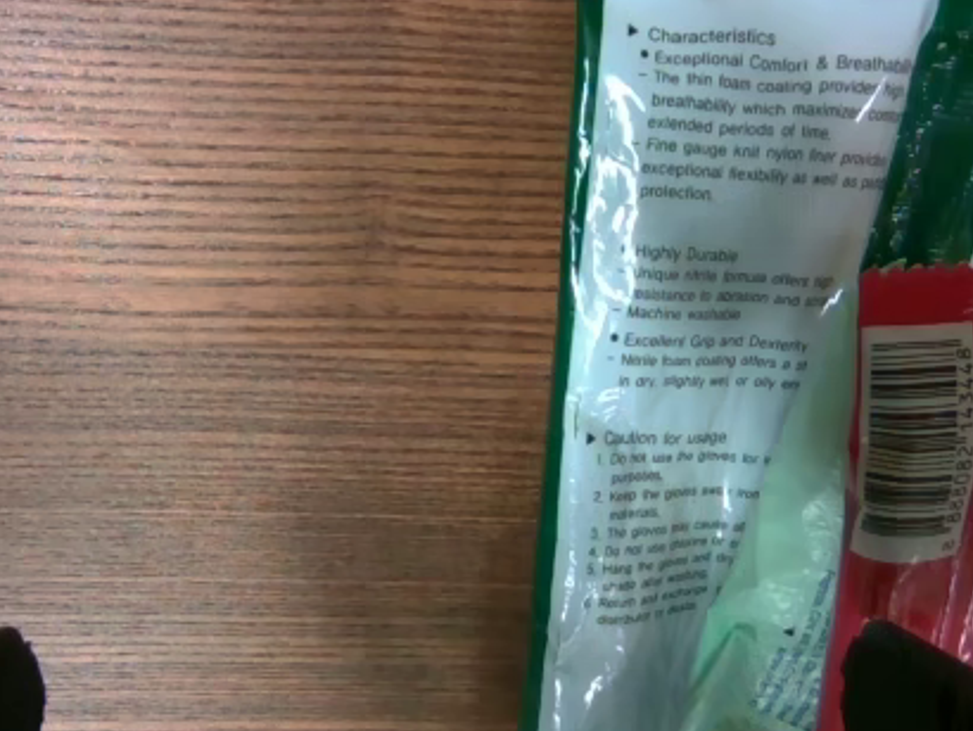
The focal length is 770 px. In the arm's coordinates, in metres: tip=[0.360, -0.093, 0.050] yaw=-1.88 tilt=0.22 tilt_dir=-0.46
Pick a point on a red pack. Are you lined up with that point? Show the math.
Red pack: at (955, 321)
Spot straight below the gripper: (430, 496)
Error right in the picture ≈ 0.066 m
Error up in the picture ≈ 0.042 m
Picture right, in the arm's axes = (cos(yaw), sin(yaw)) = (cos(-1.88), sin(-1.88)) = (-0.304, -0.953)
Picture up, in the arm's axes = (-sin(yaw), cos(yaw)) = (0.953, -0.304)
Move = error right · picture right + error up · picture up = 0.066 · (-0.304, -0.953) + 0.042 · (0.953, -0.304) = (0.020, -0.076) m
New position = tip + move = (0.360, -0.093) + (0.020, -0.076) = (0.380, -0.169) m
Distance to move = √(0.020² + (-0.076)²) = 0.079 m
Lined up (within 0.02 m)? 0.079 ≥ 0.02, so no
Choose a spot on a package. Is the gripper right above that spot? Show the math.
Package: at (739, 103)
Spot straight below the gripper: (430, 496)
Error right in the picture ≈ 0.049 m
Error up in the picture ≈ 0.073 m
Picture right, in the arm's axes = (cos(yaw), sin(yaw)) = (cos(-1.88), sin(-1.88)) = (-0.304, -0.953)
Picture up, in the arm's axes = (-sin(yaw), cos(yaw)) = (0.953, -0.304)
Move = error right · picture right + error up · picture up = 0.049 · (-0.304, -0.953) + 0.073 · (0.953, -0.304) = (0.055, -0.069) m
New position = tip + move = (0.360, -0.093) + (0.055, -0.069) = (0.415, -0.162) m
Distance to move = √(0.055² + (-0.069)²) = 0.088 m
Lined up (within 0.02 m)? 0.088 ≥ 0.02, so no
